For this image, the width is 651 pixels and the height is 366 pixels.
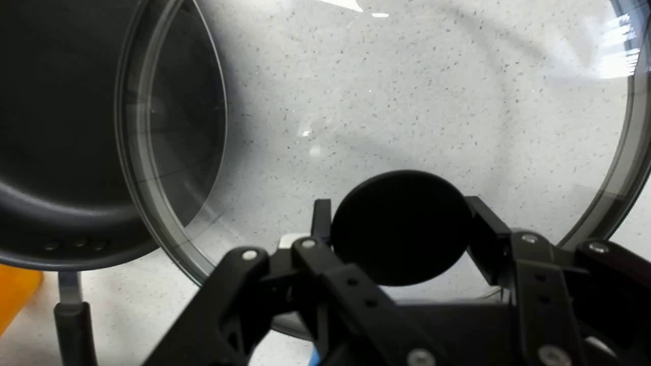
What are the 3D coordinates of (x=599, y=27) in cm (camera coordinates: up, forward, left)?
(11.6, 28.4, -20.7)

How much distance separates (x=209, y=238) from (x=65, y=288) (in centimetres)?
11.8

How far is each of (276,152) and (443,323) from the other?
25.1 centimetres

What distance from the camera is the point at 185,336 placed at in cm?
8.3

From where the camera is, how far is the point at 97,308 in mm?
389

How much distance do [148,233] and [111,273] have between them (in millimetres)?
106

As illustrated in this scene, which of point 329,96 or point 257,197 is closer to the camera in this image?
point 329,96

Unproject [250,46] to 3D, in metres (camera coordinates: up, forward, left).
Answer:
(0.101, 0.283, 0.060)

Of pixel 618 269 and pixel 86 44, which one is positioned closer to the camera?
pixel 618 269

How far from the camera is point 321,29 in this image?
27.9 cm

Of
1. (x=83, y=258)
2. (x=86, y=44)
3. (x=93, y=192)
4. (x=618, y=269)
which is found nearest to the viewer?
(x=618, y=269)

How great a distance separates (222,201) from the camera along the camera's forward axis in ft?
1.114

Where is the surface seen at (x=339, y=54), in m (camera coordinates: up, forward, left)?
(0.096, 0.287, -0.008)

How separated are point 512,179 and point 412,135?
0.106m

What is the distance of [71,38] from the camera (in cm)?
27.4

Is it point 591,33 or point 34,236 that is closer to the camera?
point 591,33

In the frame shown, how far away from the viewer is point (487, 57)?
0.955ft

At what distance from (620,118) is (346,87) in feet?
0.774

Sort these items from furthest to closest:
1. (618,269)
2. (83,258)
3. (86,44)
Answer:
(83,258) → (86,44) → (618,269)

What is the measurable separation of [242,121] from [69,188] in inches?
6.43

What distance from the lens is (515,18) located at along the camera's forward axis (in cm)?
28.0

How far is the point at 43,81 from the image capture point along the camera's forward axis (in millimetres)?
286

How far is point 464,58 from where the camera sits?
11.46 inches
